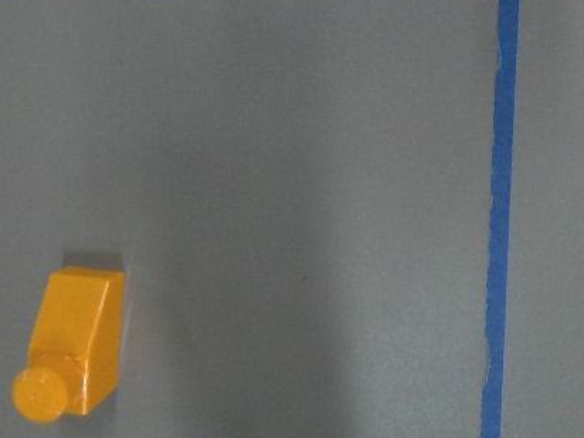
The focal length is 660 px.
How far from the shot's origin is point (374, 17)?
0.315m

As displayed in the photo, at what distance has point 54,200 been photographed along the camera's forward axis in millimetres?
352

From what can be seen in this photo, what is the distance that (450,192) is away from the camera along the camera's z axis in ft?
1.057

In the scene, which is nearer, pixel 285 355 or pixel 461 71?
pixel 461 71

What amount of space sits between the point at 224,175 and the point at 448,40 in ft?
0.428

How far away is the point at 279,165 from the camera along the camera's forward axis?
33.2 cm

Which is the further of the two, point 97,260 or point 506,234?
point 97,260

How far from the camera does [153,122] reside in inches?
13.32

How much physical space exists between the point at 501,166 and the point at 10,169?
0.253 meters

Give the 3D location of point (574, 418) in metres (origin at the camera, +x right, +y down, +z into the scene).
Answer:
(0.143, 0.101, 0.329)

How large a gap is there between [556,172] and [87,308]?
239 mm

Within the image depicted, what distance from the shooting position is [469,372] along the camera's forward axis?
334 mm

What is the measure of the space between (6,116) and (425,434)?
27.3 cm

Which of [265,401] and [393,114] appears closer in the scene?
[393,114]

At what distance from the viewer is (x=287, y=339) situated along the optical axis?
34.5 centimetres

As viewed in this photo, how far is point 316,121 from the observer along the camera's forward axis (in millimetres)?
327

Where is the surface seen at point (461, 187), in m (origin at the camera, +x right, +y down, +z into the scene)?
(0.084, -0.015, 0.321)

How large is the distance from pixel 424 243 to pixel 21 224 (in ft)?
0.693

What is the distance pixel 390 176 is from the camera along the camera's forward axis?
12.81 inches

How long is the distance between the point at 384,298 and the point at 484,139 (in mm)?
94

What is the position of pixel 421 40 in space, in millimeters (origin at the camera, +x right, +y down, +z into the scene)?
(63, -87, 314)
